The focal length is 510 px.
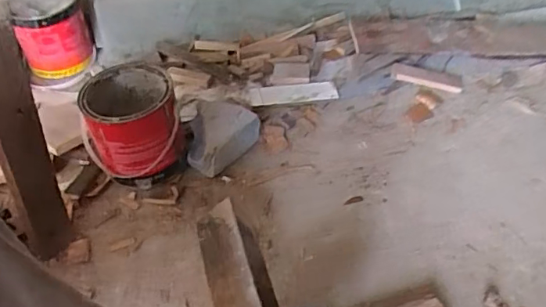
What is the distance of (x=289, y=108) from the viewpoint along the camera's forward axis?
3.399 feet

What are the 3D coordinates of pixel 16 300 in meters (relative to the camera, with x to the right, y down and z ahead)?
(-0.149, 0.085, 0.296)

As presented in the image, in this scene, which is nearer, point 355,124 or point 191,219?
point 191,219

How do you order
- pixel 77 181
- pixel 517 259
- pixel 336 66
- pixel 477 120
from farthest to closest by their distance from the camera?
pixel 336 66 > pixel 477 120 > pixel 77 181 > pixel 517 259

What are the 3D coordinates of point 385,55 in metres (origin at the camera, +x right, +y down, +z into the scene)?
(0.247, -0.214, 1.119)

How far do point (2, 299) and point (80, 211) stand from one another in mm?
581

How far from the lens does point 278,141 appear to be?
0.97 meters

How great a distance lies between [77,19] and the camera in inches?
43.66

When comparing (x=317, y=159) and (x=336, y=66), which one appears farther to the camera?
(x=336, y=66)

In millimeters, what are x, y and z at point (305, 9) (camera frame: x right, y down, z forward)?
(82, -362, 1287)

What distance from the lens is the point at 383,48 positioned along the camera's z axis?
44.35 inches

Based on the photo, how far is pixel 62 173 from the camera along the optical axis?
36.47 inches

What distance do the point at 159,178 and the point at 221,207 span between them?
0.774 ft

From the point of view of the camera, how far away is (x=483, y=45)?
3.749ft

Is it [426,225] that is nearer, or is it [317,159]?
[426,225]

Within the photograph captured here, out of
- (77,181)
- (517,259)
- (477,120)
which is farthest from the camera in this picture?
(477,120)

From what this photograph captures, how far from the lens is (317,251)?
0.79m

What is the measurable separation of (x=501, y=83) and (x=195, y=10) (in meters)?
0.70

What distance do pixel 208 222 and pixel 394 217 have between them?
12.91 inches

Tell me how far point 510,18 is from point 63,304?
50.01 inches

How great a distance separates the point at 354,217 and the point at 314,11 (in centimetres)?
63.8

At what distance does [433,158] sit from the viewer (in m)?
0.93

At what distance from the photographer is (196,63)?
3.657 ft
